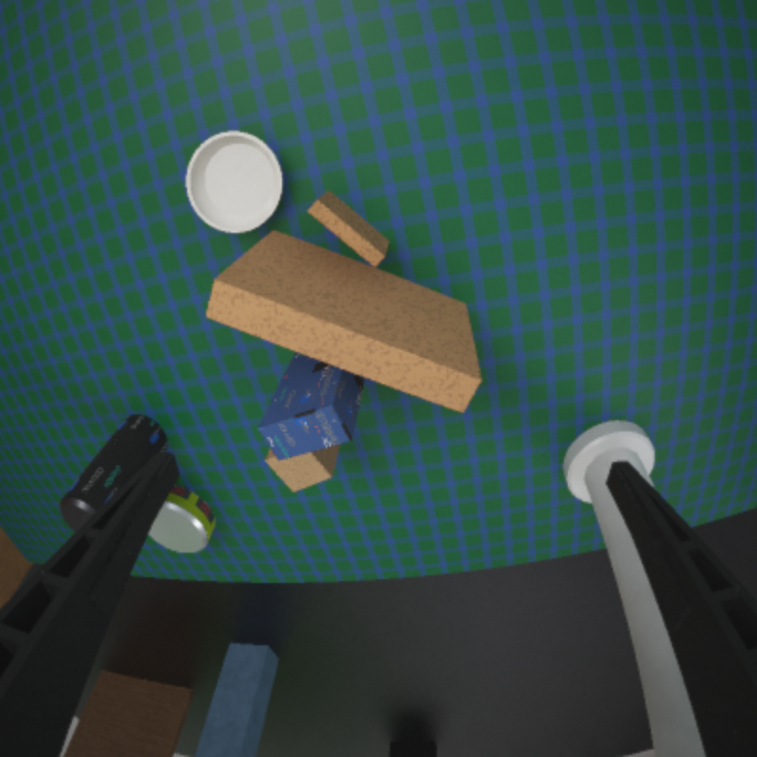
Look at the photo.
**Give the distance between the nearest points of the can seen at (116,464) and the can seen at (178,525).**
4.0cm

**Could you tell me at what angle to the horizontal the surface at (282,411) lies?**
89°

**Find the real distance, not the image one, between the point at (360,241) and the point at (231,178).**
11.6cm

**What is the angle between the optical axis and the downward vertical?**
31°

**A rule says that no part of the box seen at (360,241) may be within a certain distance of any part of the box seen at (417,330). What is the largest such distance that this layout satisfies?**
1.4cm

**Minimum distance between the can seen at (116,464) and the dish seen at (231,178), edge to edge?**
21.7cm

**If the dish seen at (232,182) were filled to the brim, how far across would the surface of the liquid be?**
6.9cm

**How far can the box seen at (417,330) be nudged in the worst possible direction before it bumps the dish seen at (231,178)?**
0.9cm

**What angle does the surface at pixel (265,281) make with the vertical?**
0°

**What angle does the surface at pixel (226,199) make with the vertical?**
89°

